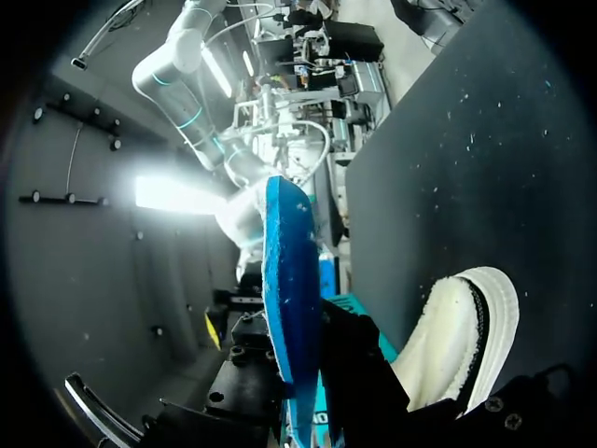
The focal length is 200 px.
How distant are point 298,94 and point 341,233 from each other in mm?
1548

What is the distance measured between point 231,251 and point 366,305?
4545mm

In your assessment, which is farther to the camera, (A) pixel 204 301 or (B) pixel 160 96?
(A) pixel 204 301

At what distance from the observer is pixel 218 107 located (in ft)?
12.064

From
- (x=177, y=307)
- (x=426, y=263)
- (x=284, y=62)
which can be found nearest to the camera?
(x=426, y=263)

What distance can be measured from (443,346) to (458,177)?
0.470 ft

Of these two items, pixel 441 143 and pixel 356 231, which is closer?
pixel 441 143

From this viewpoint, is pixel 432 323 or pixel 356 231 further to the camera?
pixel 356 231

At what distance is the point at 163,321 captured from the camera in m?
2.224

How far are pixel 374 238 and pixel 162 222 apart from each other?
9.760ft

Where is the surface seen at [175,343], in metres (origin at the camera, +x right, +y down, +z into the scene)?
(-2.146, 1.914, 2.382)

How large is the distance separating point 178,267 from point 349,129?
3582 mm

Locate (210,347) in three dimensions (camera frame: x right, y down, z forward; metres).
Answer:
(-1.854, 2.359, 3.084)

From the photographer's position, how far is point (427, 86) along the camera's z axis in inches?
5.50

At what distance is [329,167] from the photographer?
4.001 ft

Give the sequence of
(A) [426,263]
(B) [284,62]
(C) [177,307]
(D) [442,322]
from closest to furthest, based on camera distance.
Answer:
(D) [442,322], (A) [426,263], (B) [284,62], (C) [177,307]

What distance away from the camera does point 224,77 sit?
3.202 m

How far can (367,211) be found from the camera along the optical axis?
0.436 meters

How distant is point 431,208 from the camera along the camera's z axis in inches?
7.46

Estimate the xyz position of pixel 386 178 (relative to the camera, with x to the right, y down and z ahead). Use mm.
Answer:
(143, -86, 311)

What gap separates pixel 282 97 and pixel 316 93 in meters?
0.369

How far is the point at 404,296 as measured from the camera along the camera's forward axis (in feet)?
0.868

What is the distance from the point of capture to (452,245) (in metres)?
0.154
